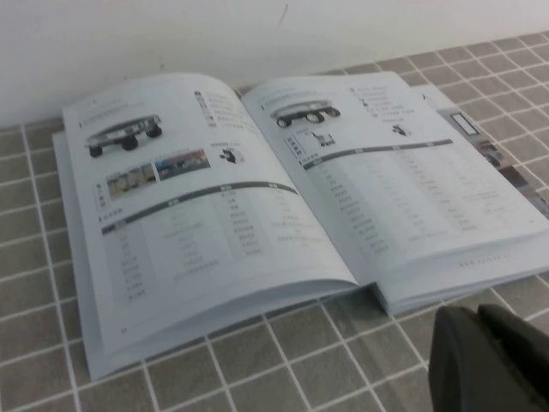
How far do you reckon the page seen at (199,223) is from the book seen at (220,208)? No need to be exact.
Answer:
~2 centimeters
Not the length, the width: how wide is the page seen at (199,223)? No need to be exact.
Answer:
About 19 centimeters across.
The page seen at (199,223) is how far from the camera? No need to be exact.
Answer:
Approximately 42 centimeters.
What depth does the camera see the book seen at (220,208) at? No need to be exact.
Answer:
43 centimeters from the camera.
